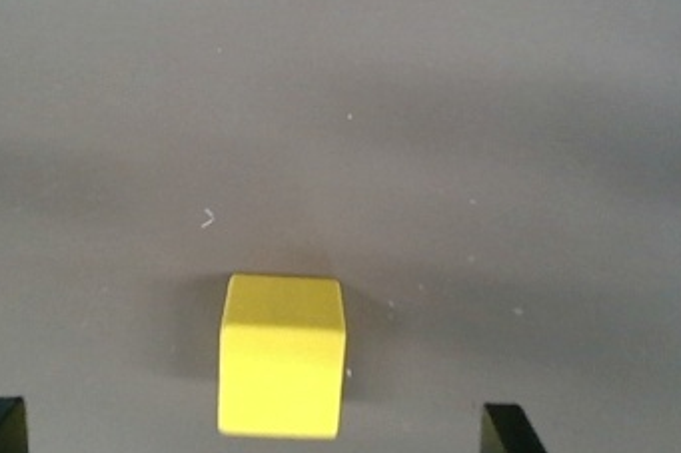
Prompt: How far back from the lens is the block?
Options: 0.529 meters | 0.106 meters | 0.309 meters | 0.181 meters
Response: 0.309 meters

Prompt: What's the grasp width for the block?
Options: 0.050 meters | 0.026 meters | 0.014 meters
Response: 0.050 meters

